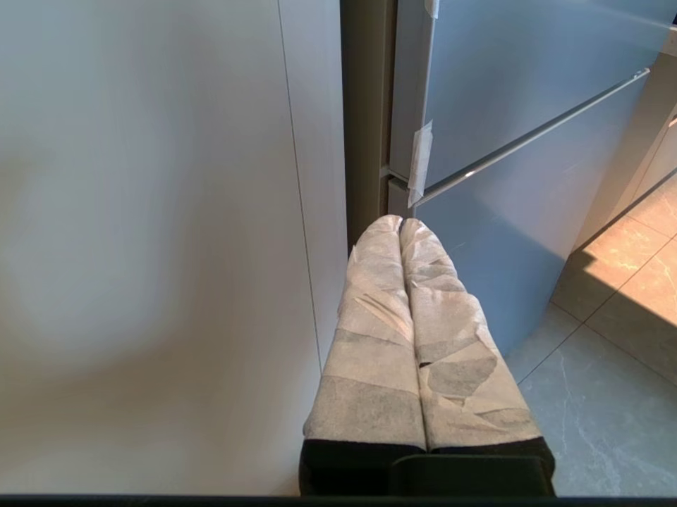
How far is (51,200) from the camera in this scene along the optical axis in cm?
35.3

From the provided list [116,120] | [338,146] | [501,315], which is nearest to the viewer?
[116,120]

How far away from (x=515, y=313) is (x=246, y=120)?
2.836 ft

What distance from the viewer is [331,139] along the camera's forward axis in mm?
500

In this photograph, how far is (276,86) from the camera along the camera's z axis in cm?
42.2

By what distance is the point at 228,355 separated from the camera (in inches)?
23.27

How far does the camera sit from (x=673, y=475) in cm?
103.6

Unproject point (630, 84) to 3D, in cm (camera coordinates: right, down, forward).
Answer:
(49.6, -28.8, 75.5)

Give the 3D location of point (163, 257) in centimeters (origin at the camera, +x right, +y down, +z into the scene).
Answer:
(-16.7, 0.4, 44.7)

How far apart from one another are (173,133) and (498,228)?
52.2 centimetres

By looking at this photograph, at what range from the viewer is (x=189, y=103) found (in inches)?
14.93

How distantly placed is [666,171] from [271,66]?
1.82 metres

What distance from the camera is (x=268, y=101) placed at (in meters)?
0.42

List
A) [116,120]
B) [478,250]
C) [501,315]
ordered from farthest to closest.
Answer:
[501,315]
[478,250]
[116,120]

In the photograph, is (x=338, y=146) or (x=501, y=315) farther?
(x=501, y=315)

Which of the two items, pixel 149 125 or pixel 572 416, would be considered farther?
pixel 572 416

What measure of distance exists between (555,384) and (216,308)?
104.6 centimetres

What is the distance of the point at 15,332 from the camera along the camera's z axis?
39.3cm

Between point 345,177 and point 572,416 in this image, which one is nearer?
point 345,177

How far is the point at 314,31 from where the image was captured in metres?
0.41

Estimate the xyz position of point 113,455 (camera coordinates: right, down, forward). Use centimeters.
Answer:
(-27.2, 24.6, 55.9)

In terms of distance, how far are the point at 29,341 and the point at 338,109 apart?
36.1cm

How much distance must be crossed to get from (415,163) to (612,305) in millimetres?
1208
